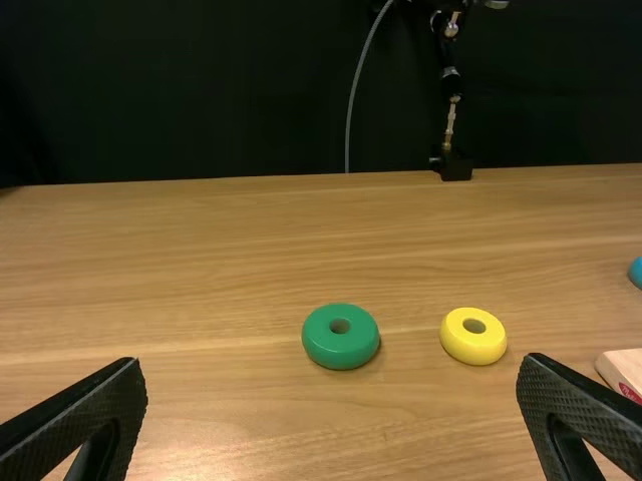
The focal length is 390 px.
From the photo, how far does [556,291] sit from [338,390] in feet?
0.763

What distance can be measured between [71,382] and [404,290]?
27.1cm

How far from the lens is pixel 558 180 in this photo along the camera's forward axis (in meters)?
0.596

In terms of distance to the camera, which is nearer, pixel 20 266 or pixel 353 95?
pixel 20 266

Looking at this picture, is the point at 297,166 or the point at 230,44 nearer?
the point at 230,44

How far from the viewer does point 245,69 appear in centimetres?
60.8

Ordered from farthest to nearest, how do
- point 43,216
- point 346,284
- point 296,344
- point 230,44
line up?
point 230,44 → point 43,216 → point 346,284 → point 296,344

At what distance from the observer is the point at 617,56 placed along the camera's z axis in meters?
0.659

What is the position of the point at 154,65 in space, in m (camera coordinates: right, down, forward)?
(-0.258, -0.263, 0.592)

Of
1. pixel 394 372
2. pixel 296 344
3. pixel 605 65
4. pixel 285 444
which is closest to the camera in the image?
pixel 285 444

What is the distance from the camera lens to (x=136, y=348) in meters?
0.299

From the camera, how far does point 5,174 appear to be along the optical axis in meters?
0.615

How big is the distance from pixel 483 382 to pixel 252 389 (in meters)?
0.159

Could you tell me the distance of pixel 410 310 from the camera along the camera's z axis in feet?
1.108

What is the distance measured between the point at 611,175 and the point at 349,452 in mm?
633

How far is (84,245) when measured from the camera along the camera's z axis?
1.409 ft

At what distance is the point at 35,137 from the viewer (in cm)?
62.9

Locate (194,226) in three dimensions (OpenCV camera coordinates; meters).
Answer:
(-0.154, -0.014, 0.465)

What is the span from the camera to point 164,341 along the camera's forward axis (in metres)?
0.305

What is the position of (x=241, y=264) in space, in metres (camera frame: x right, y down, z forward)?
(-0.084, 0.026, 0.399)

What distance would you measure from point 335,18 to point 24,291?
532mm

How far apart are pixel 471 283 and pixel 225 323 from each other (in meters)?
0.228

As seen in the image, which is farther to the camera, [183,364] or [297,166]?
[297,166]
